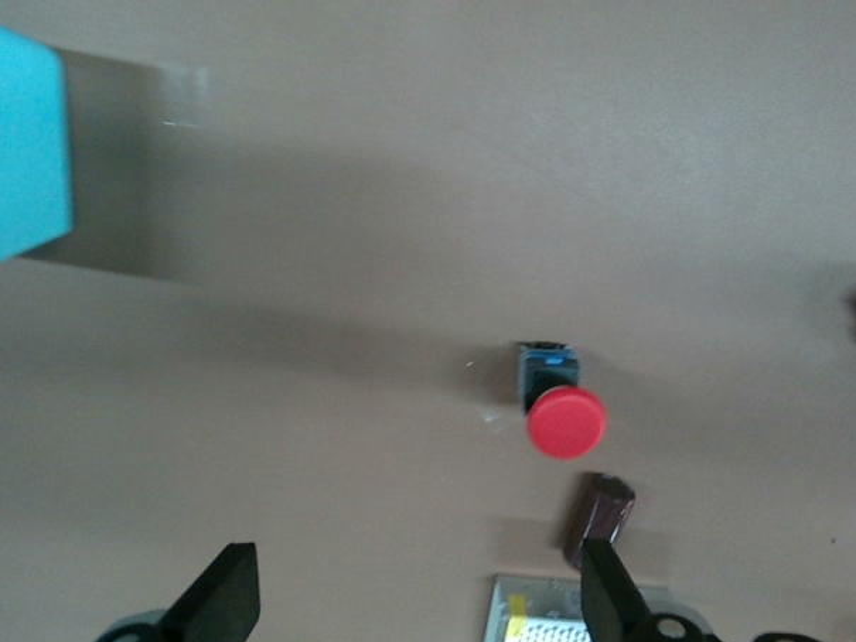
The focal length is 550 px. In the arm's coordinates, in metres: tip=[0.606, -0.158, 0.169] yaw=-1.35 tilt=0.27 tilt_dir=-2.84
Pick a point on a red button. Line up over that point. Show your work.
Red button: pixel (568, 420)
Going straight down, the gripper lands at: (432, 346)
Gap right in the image ~ 0.066 m
Gap up in the image ~ -0.012 m
Image right, in the arm's axes = (cos(yaw), sin(yaw)) = (cos(-1.35), sin(-1.35)) = (0.219, -0.976)
Image up, in the arm's axes = (-sin(yaw), cos(yaw)) = (0.976, 0.219)
Move = gap right * image right + gap up * image up = 0.066 * (0.219, -0.976) + (-0.012) * (0.976, 0.219) = (0.003, -0.067) m
Goal = tip + move = (0.606, -0.158) + (0.003, -0.067) = (0.609, -0.225) m
Distance to move = sqrt(0.003**2 + (-0.067)**2) = 0.067 m
Lined up to begin with (within 0.02 m)? 0.067 >= 0.02, so no
